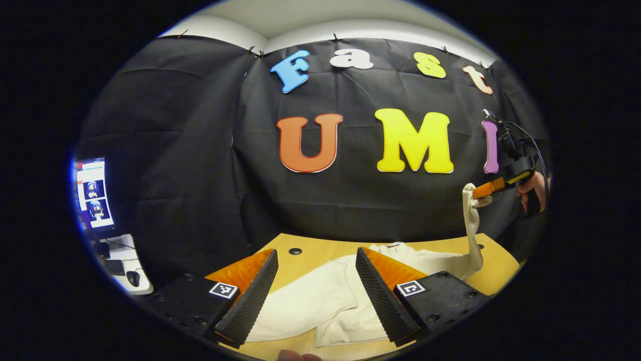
### Tell me if the spot at pixel (232, 274) is beyond 0.039 meters from the camera.
A) Yes
B) No
A

### Give me the depth of the wooden desk at (320, 250).
A) 0.265 meters
B) 0.556 meters
B

### How far back from the spot at pixel (376, 242) is the spot at pixel (248, 170) along the optical axis?
A) 0.100 meters
B) 0.053 meters
A

### Distance, the spot at pixel (419, 251) to the wooden desk at (320, 250)?
A) 0.388 meters
B) 1.834 meters
C) 1.093 meters
D) 0.651 meters
A

### Please report the distance between the lens and the spot at pixel (311, 111).
A) 1.133 meters
B) 0.670 meters
C) 0.235 meters
D) 0.397 meters
B

### Please tell me the depth of the spot at pixel (419, 251) as seen from the camera.
A) 0.767 meters
B) 0.474 meters
C) 0.293 meters
B

### camera to the spot at pixel (347, 212) distance pls
A) 0.190 meters
B) 0.669 meters
C) 0.357 meters
D) 0.101 meters
B

### Estimate how far from the lens the spot at pixel (358, 84) is.
A) 0.075 meters
B) 0.298 meters
C) 0.149 meters
D) 0.595 meters
D

